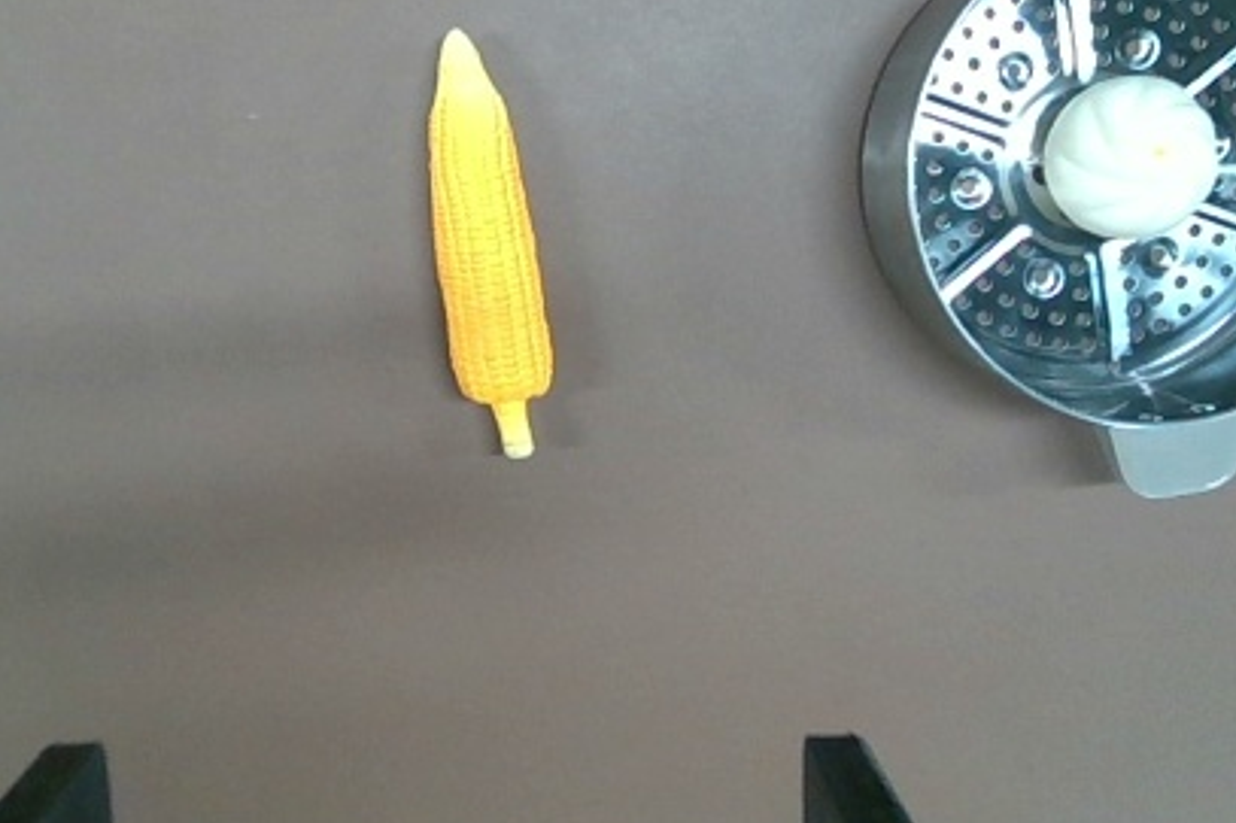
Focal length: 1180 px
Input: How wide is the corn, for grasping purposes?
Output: approximately 48 millimeters
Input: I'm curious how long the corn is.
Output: approximately 210 millimeters
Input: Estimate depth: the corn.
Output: approximately 556 millimeters
